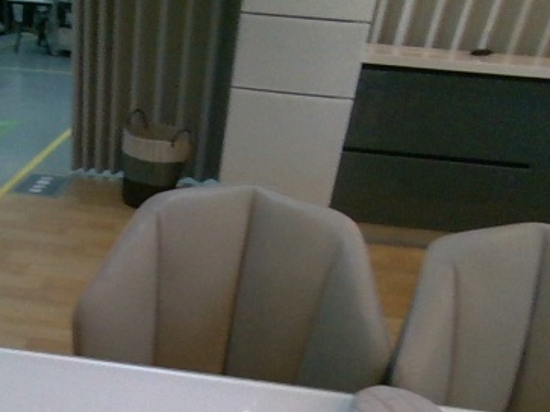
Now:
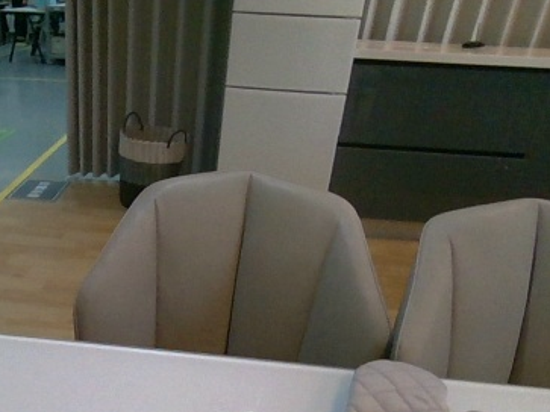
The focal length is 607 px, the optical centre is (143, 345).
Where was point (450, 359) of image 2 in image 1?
[450, 382]
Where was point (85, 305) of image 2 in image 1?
[84, 316]
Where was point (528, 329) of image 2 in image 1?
[529, 353]
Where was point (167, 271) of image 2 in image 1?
[167, 285]
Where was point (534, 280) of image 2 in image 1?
[537, 305]
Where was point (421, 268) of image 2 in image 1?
[424, 290]
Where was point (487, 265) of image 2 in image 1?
[490, 289]
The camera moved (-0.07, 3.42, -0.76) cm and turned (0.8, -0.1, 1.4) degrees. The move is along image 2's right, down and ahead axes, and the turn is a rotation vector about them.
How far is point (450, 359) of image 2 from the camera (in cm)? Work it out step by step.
Same point in image 1: (450, 382)
Lens distortion: small
With the camera's turn undone = (450, 382) rotated by (-0.8, 0.1, -1.4) degrees = (453, 383)
Disparity in y = 383 - 359 = 24 px
Pixels from centre = 383 - 345 = 38 px
Depth = (focal length * move down - pixels from centre * move ahead) / disparity = (607 * 3.42 - 38 * (-0.76)) / 24 = (2075.94 - (-28.88)) / 24 = 2104.82 / 24 = 87.7 cm
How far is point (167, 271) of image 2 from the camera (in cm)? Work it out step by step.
Same point in image 1: (167, 285)
Lens distortion: small
With the camera's turn undone = (167, 285) rotated by (-0.8, 0.1, -1.4) degrees = (167, 293)
Disparity in y = 293 - 271 = 22 px
Pixels from centre = 293 - 345 = -52 px
Depth = (focal length * move down - pixels from centre * move ahead) / disparity = (607 * 3.42 - (-52) * (-0.76)) / 22 = (2075.94 - 39.52) / 22 = 2036.42 / 22 = 92.6 cm
